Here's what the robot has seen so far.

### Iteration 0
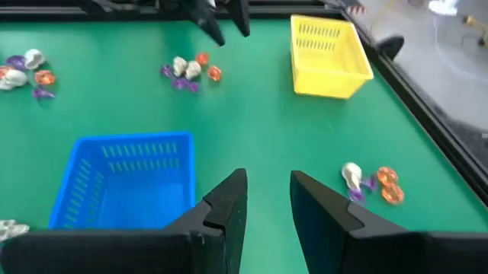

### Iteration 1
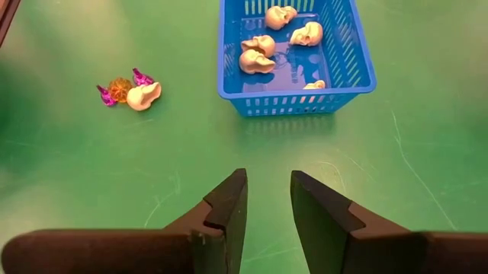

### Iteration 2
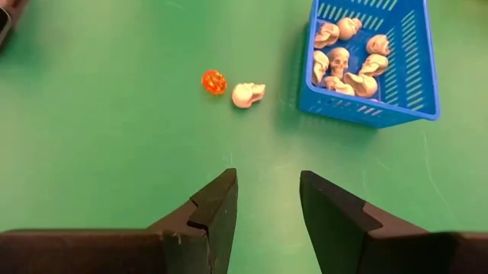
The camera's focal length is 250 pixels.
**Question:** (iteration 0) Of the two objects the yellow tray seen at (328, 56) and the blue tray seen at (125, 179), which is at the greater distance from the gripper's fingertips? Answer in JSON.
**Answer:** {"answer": "yellow tray"}

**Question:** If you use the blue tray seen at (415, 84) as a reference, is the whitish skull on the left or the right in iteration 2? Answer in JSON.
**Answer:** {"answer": "left"}

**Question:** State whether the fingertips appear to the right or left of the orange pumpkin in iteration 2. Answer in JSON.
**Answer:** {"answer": "right"}

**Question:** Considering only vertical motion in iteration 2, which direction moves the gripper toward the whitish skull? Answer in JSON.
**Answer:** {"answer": "up"}

